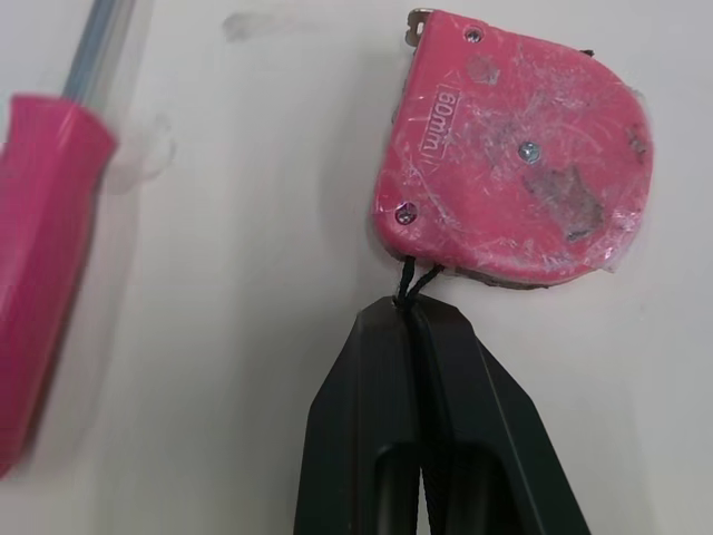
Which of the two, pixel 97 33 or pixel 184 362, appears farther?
pixel 97 33

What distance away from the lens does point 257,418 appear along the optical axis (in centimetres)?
9.5

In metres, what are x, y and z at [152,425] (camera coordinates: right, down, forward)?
(-0.045, 0.034, 0.094)

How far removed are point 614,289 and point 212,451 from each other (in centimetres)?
9.8

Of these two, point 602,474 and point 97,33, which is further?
point 97,33

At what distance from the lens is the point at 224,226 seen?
104 mm

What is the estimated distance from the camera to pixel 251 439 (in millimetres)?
93

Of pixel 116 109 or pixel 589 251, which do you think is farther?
pixel 116 109

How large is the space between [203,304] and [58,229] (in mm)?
34

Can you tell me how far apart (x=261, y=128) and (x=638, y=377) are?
10.7 cm

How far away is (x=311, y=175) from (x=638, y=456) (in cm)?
9.8

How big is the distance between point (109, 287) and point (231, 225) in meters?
0.03

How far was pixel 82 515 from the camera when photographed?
9.1cm

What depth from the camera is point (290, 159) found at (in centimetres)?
10.9

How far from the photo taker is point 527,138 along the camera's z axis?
0.09 metres

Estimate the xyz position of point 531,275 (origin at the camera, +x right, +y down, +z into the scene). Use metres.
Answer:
(0.036, 0.001, 0.090)

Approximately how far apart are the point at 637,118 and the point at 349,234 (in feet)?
0.23

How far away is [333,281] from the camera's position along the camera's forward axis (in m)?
0.10

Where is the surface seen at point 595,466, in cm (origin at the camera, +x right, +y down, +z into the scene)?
(5.1, 4.3, 9.4)

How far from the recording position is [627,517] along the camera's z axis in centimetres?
9.2

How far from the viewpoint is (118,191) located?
0.10 meters
